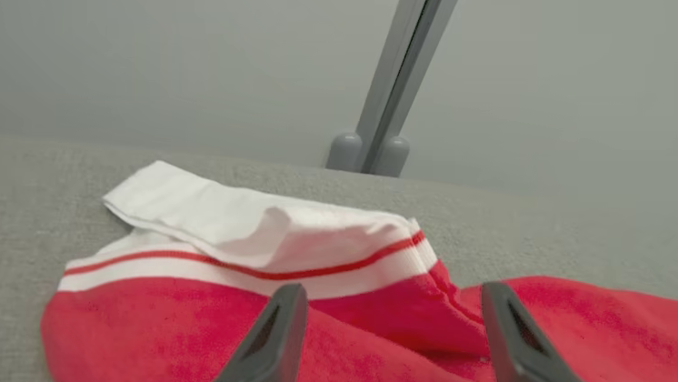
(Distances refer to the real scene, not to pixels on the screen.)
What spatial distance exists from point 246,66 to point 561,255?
35.6 centimetres

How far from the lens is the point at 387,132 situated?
592 millimetres

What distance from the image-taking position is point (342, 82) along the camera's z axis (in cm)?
52.4

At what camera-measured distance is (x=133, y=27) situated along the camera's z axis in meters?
0.444

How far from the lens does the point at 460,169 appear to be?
0.660m

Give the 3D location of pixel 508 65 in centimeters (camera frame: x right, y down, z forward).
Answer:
(21.2, -15.6, 55.5)

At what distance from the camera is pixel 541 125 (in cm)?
62.7

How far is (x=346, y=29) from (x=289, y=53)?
0.064 metres

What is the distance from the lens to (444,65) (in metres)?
0.542

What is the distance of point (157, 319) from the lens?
16.5 centimetres

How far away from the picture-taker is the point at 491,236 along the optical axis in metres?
0.295

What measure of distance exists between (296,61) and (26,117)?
10.41 inches

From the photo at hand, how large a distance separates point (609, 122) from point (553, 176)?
4.65 inches

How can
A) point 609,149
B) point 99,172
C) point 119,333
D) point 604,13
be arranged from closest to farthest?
point 119,333 < point 99,172 < point 604,13 < point 609,149

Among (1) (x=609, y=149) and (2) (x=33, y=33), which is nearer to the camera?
(2) (x=33, y=33)

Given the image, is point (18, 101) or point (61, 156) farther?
point (18, 101)

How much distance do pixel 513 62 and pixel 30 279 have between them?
536 millimetres

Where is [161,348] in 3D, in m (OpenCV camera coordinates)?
(-0.060, 0.054, 0.156)

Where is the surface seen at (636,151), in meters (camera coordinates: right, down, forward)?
(0.497, -0.069, 0.699)

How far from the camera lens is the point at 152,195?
0.752ft

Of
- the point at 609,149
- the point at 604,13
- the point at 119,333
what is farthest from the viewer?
the point at 609,149

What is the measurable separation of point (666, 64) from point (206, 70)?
23.74 inches
